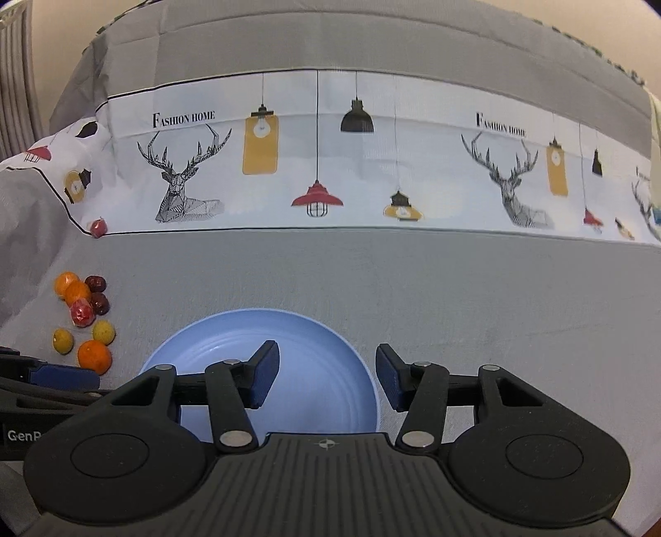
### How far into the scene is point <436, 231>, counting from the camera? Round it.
0.46 m

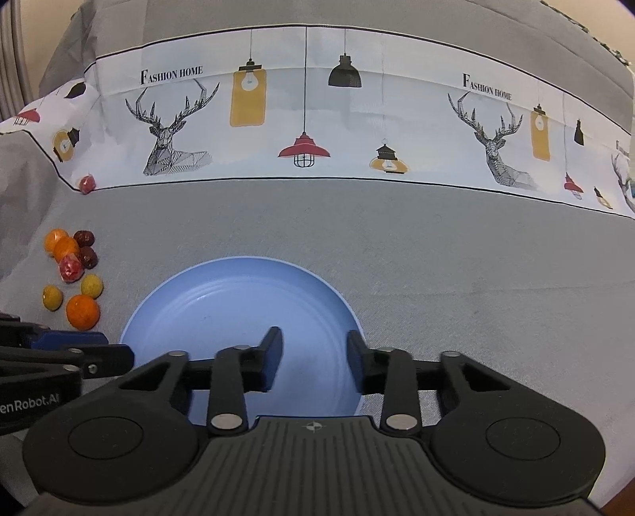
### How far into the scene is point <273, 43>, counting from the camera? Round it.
0.42 m

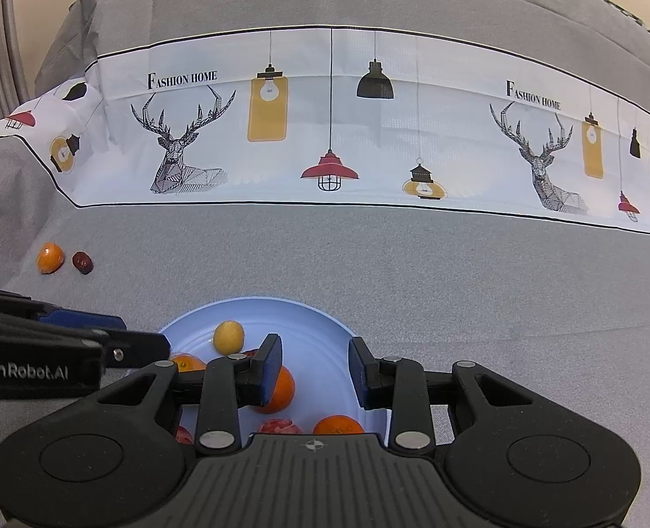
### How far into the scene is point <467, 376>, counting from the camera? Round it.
0.08 m

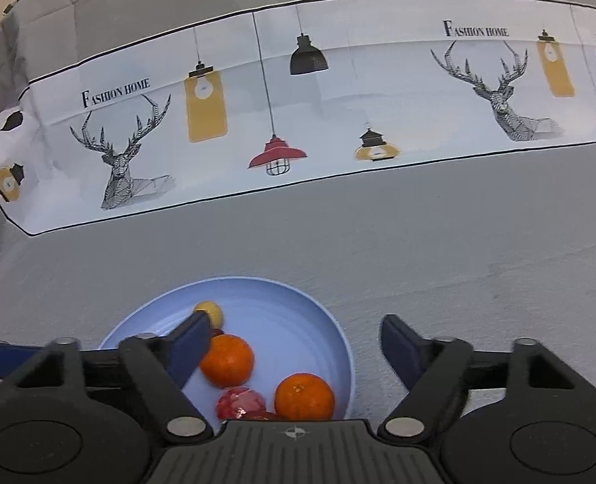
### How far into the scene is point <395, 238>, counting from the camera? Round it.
0.36 m

